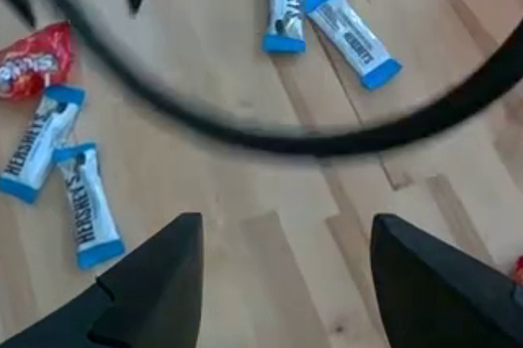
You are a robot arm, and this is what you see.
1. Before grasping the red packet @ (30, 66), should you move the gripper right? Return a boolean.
false
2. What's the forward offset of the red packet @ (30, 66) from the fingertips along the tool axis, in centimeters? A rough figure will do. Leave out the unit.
31
